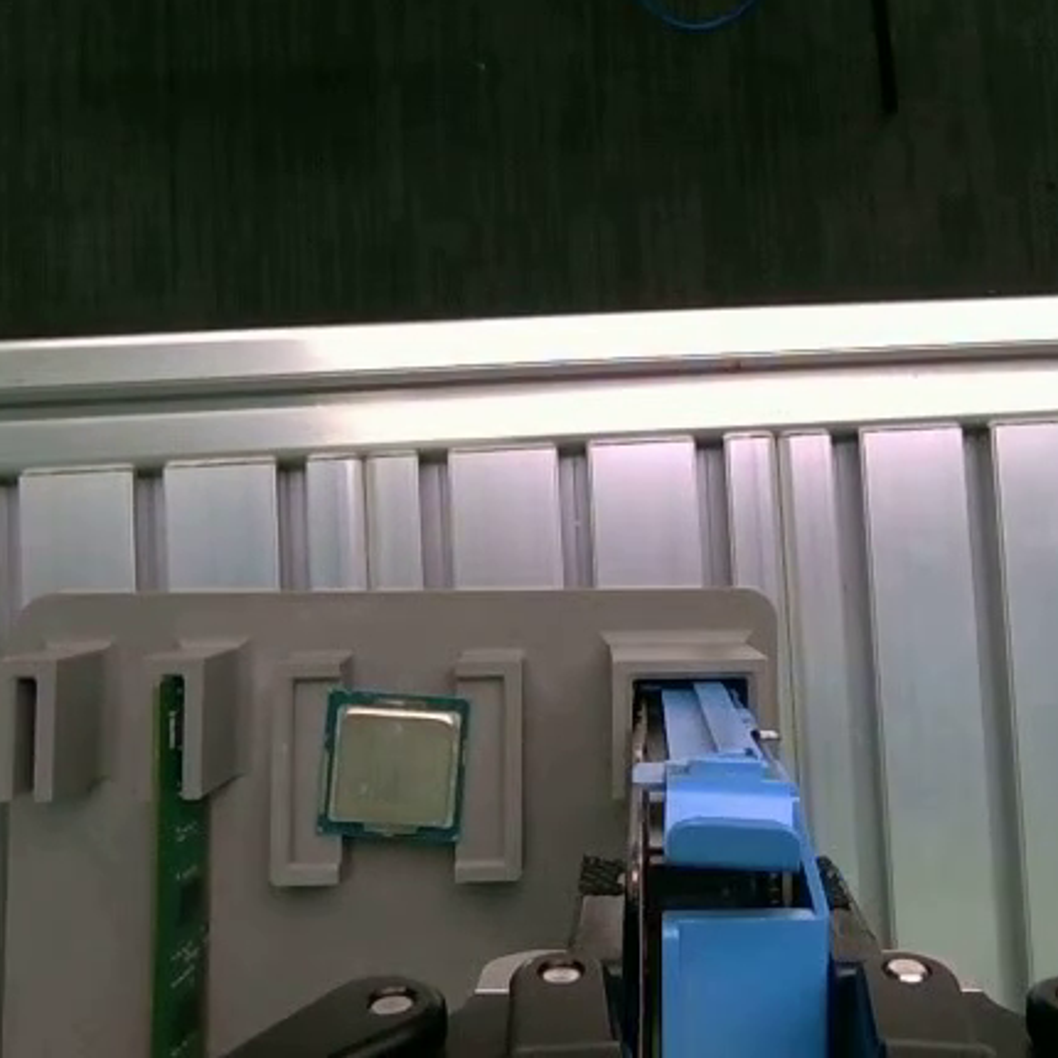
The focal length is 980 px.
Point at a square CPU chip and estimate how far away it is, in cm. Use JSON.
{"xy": [392, 744], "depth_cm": 25.1}
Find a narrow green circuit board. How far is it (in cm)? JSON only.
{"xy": [178, 1014], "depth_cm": 24.0}
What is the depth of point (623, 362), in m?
0.279
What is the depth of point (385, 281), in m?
1.107
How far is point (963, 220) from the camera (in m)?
1.156
